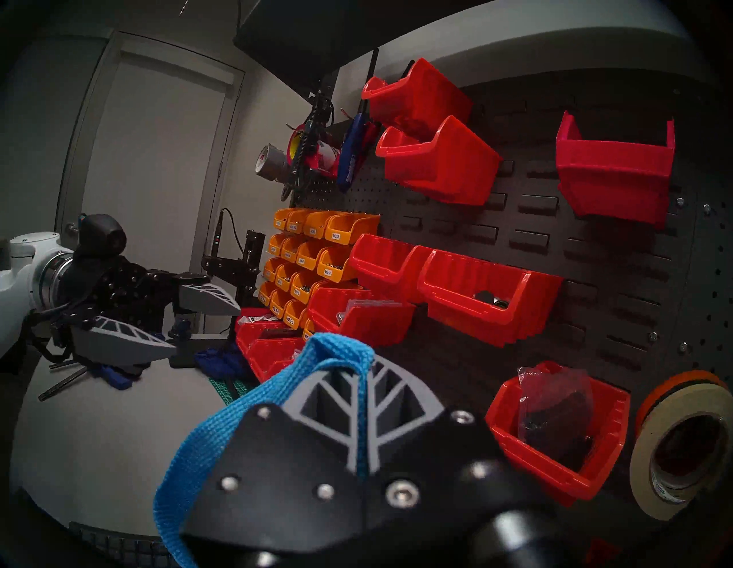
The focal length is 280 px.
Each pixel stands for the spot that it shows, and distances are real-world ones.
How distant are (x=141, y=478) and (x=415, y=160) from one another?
587 mm

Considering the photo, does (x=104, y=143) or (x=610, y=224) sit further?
(x=104, y=143)

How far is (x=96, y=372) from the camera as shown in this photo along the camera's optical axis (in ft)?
1.652

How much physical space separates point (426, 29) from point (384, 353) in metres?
0.871

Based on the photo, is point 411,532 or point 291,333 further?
point 291,333

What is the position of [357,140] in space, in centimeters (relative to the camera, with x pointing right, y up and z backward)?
(-0.8, 26.4, -50.5)

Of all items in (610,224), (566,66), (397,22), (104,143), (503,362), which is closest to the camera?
(610,224)

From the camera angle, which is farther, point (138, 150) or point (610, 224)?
point (138, 150)

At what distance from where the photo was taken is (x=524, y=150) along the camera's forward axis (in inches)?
14.48

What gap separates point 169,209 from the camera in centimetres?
196.9

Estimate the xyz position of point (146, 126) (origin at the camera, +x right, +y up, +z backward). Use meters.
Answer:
(-1.531, 1.107, -1.686)

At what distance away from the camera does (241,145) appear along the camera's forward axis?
190.8 cm

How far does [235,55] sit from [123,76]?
2.834 ft

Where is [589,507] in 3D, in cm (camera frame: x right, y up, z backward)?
(27.8, -27.5, -25.0)

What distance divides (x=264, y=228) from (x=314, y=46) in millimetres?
939

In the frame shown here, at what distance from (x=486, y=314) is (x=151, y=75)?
2.572 meters

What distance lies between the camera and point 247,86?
79.22 inches

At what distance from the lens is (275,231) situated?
1.342 meters

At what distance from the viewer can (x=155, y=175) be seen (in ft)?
6.021

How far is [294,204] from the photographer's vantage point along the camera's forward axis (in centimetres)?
89.6

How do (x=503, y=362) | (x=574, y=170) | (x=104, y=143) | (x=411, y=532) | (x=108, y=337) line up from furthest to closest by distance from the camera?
1. (x=104, y=143)
2. (x=503, y=362)
3. (x=574, y=170)
4. (x=108, y=337)
5. (x=411, y=532)

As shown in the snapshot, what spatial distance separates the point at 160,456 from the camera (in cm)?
38.7

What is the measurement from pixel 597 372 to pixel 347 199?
1.962 ft
